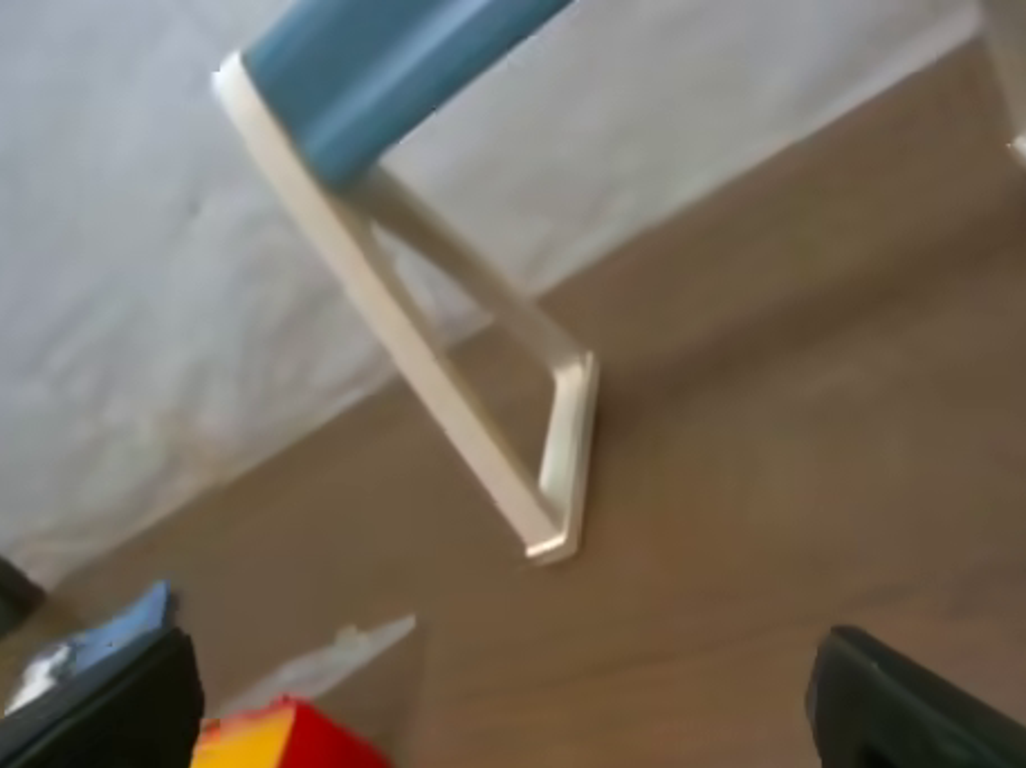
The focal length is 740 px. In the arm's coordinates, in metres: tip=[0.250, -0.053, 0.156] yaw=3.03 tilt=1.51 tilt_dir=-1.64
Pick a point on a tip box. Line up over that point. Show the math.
Tip box: at (301, 757)
Going straight down, the gripper lands: below the picture
Gap right in the picture ≈ -0.211 m
Gap up in the picture ≈ 0.120 m
Picture right, in the arm's axes = (cos(yaw), sin(yaw)) = (cos(3.03), sin(3.03)) = (-0.994, 0.111)
Picture up, in the arm's axes = (-sin(yaw), cos(yaw)) = (-0.111, -0.994)
Move = gap right × picture right + gap up × picture up = -0.211 × (-0.994, 0.111) + 0.120 × (-0.111, -0.994) = (0.196, -0.143) m
New position = tip + move = (0.250, -0.053) + (0.196, -0.143) = (0.446, -0.196) m
Distance to move = √(0.196² + (-0.143)²) = 0.243 m
Lined up to begin with (within 0.02 m)? 0.243 ≥ 0.02, so no
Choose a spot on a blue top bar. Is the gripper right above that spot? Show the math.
Blue top bar: at (378, 68)
Going straight down, the gripper lands: below the picture
Gap right in the picture ≈ -0.025 m
Gap up in the picture ≈ 0.267 m
Picture right, in the arm's axes = (cos(yaw), sin(yaw)) = (cos(3.03), sin(3.03)) = (-0.994, 0.111)
Picture up, in the arm's axes = (-sin(yaw), cos(yaw)) = (-0.111, -0.994)
Move = gap right × picture right + gap up × picture up = -0.025 × (-0.994, 0.111) + 0.267 × (-0.111, -0.994) = (-0.005, -0.268) m
New position = tip + move = (0.250, -0.053) + (-0.005, -0.268) = (0.245, -0.321) m
Distance to move = √((-0.005)² + (-0.268)²) = 0.268 m
Lined up (within 0.02 m)? 0.268 ≥ 0.02, so no
